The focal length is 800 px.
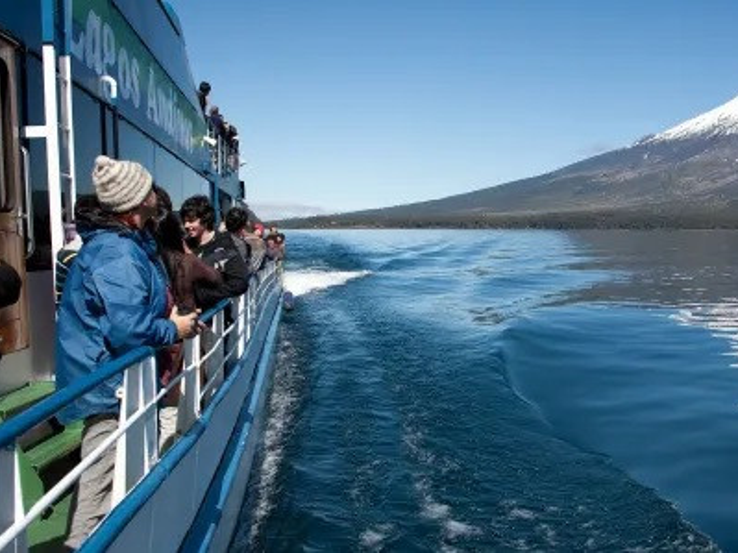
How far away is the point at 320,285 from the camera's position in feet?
86.9

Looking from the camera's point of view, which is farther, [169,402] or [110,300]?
[169,402]

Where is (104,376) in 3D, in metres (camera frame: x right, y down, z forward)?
(-0.91, 0.35, 2.87)

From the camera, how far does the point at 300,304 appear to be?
837 inches

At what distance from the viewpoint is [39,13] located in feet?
16.8

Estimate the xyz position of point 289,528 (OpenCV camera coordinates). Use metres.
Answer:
(-0.57, 1.84, 5.92)

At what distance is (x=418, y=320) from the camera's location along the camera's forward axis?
17.6 meters

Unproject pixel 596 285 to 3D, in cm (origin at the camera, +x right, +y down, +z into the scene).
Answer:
(759, 31, 2620)

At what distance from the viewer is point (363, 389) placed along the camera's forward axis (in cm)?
1033

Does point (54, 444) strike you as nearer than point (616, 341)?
Yes

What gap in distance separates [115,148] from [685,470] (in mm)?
5599

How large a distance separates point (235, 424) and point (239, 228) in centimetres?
273

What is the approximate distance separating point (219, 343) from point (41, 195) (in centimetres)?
148

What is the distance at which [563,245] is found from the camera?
69.1m

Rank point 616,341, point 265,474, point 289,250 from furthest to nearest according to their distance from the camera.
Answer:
point 289,250 > point 616,341 > point 265,474

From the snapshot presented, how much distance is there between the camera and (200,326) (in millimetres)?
3990

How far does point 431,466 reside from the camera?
711cm

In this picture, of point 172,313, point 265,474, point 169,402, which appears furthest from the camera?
point 265,474

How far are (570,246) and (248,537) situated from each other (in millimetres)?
62242

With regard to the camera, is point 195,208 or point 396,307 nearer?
point 195,208

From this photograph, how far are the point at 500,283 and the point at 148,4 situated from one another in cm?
2124

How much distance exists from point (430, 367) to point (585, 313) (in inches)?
306

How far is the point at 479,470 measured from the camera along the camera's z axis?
694cm
